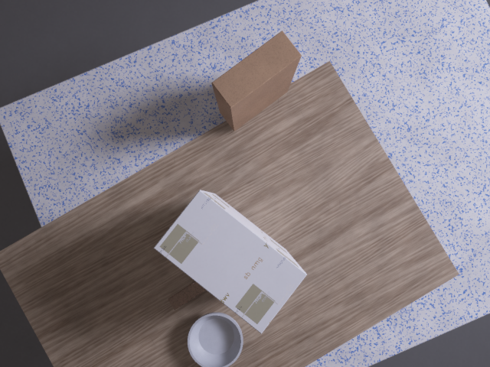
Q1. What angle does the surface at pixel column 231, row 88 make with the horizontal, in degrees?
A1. around 0°

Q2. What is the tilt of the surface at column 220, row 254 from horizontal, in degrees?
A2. around 0°

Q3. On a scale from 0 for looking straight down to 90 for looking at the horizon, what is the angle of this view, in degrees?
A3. around 3°

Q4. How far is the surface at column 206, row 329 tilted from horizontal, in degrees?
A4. around 0°

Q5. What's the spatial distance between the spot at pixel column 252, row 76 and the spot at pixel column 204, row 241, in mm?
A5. around 212 millimeters

